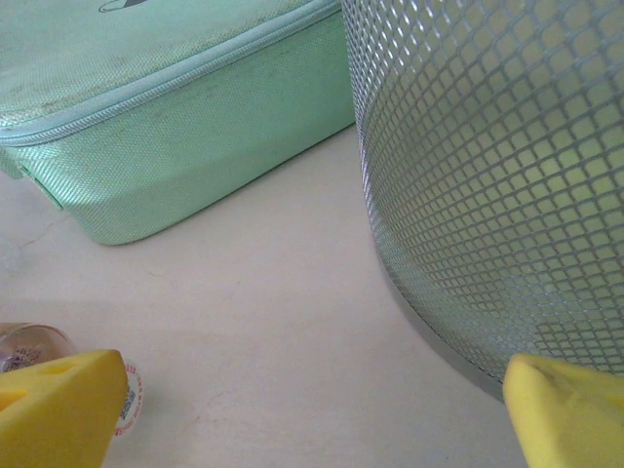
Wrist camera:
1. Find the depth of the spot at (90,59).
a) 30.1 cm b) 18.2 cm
b
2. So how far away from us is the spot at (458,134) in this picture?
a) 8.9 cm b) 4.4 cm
a
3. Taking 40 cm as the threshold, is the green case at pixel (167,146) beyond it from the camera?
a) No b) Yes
a
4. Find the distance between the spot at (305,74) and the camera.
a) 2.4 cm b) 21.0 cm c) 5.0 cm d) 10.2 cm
b
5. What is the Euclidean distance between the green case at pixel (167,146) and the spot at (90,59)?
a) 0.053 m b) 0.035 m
a
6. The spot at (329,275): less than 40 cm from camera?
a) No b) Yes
b
